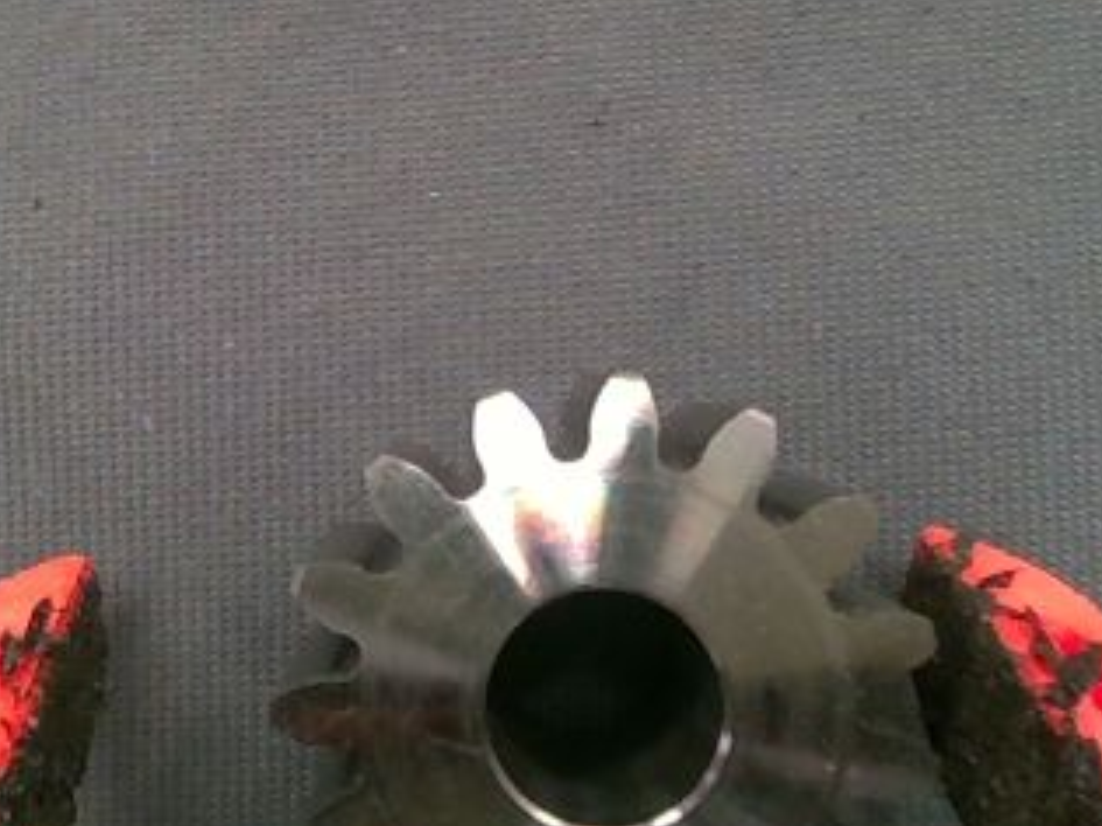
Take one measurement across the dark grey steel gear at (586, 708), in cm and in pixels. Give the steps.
Actual span ≈ 3.6 cm
Edge pixels: (347, 665), (925, 769)
Span in pixels = sqrt((925 - 347)^2 + (769 - 665)^2) = 587 px
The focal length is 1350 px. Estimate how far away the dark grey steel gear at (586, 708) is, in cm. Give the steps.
Depth = focal length * actual span / span in pixels = 1350 * 3.6 / 587 = 8.3 cm
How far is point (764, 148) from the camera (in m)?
0.109
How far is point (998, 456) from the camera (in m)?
0.105
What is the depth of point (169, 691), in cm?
10.5
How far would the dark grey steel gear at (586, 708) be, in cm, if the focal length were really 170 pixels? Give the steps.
Depth = focal length * actual span / span in pixels = 170 * 3.6 / 587 = 1.0 cm
